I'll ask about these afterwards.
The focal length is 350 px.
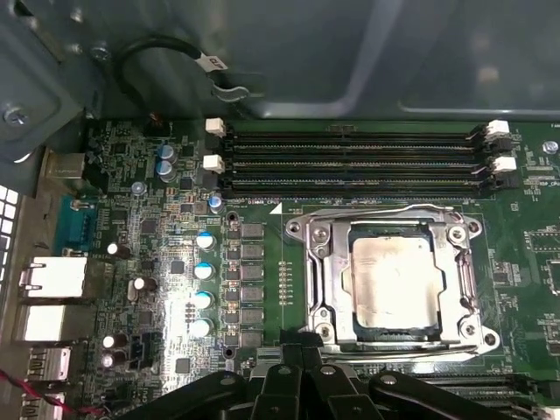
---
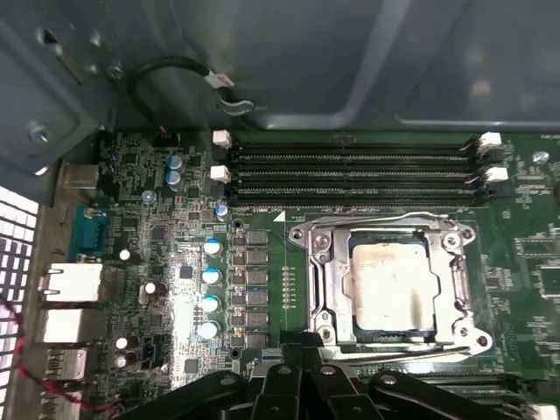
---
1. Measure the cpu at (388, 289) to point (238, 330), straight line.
About 7.9 centimeters
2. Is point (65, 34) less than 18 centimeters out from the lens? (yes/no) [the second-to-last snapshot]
Yes
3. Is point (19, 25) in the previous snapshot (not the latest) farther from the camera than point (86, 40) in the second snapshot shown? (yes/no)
No
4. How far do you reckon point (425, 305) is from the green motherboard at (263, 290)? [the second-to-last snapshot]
About 7.9 centimeters
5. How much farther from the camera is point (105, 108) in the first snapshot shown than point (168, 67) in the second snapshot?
3.3 centimeters
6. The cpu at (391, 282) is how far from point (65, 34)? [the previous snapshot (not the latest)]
About 17.1 centimeters
